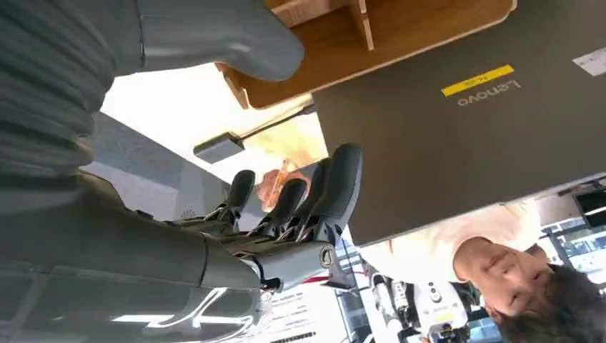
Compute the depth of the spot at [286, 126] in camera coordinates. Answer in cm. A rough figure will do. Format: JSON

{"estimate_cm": 53}

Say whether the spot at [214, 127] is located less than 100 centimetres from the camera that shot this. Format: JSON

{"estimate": true}

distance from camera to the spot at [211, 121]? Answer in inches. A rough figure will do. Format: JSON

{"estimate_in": 19}

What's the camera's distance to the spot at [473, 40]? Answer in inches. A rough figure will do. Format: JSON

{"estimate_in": 15}

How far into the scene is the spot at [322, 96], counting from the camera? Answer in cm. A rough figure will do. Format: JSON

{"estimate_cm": 43}

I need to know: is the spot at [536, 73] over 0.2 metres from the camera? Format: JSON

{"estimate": true}

